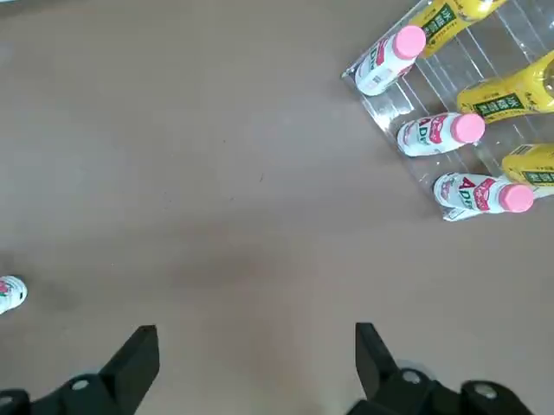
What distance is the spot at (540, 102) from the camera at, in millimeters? 383
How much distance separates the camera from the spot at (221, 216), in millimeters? 658
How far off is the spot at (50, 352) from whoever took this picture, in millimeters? 699
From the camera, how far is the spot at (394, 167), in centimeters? 64.4
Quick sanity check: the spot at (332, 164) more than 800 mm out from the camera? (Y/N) N
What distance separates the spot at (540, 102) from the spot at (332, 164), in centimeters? 32.9
